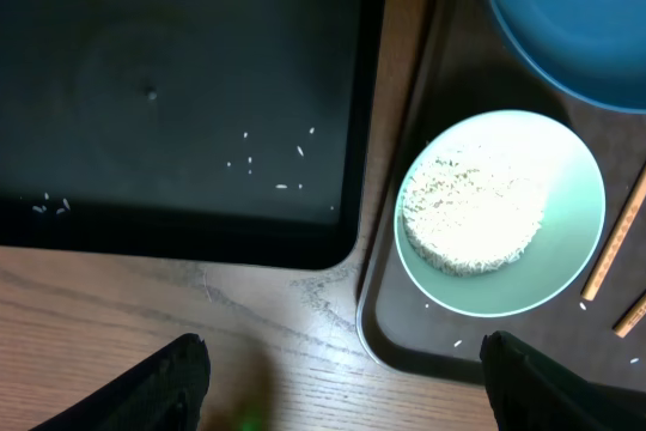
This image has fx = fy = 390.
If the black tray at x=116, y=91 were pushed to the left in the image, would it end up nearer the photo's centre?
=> No
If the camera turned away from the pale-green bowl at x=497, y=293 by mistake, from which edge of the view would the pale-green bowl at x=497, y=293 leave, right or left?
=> Right
